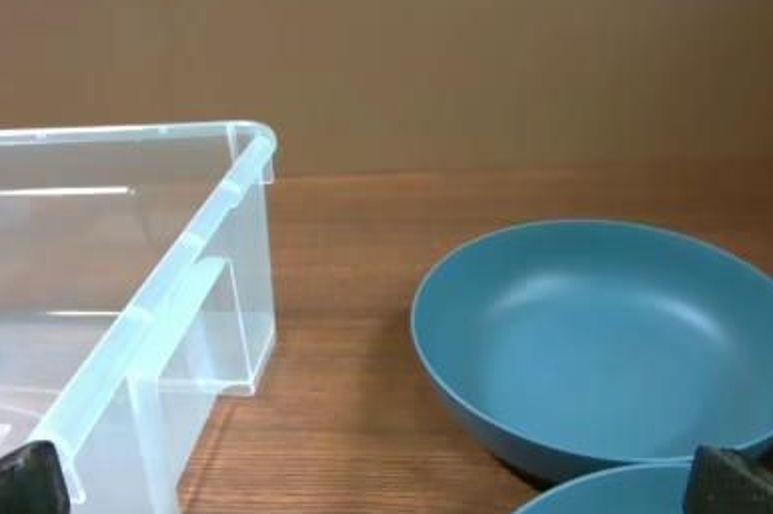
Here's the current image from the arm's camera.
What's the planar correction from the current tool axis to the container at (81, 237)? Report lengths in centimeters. 20.2 to the left, 10.1 down
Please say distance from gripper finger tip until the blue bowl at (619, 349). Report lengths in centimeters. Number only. 31.9
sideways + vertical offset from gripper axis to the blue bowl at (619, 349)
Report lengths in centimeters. 13.2 to the right, 14.7 down
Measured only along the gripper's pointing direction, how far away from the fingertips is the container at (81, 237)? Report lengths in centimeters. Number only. 30.5
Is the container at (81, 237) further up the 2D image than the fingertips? yes
